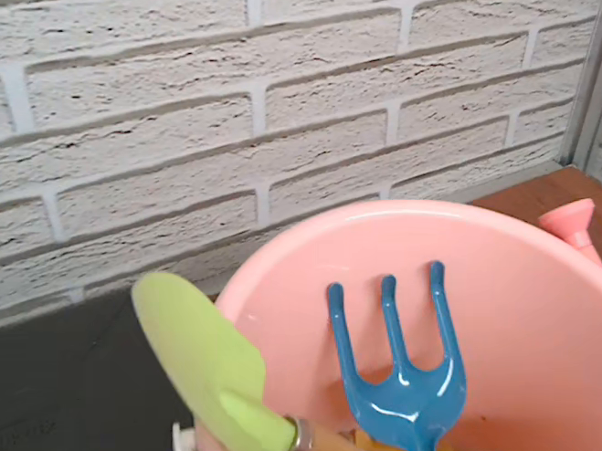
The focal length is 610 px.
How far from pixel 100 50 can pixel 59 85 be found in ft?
0.120

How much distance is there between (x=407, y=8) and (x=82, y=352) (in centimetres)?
37.6

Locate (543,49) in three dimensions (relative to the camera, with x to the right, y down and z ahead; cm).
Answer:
(27.9, -18.7, 66.3)

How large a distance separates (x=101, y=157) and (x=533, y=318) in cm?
33.9

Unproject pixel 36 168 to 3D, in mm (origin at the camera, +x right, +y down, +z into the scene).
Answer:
(-191, -41, 475)

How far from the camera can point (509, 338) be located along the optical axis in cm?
35.9

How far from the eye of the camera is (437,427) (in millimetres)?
356

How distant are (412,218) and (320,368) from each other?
4.00 inches

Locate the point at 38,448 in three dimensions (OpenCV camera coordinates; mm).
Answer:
(-147, 118, 377)

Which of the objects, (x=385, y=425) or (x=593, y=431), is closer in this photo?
(x=593, y=431)

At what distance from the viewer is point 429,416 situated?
355mm

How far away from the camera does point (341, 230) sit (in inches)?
13.95

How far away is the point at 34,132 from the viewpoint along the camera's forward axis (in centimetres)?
46.0

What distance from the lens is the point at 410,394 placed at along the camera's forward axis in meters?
0.360

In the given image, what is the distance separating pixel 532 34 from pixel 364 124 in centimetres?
22.0

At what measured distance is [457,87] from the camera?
2.068 feet

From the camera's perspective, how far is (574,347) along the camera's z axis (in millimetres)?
324

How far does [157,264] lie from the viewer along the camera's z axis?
576mm

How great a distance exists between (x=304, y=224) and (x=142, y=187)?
22.2 cm
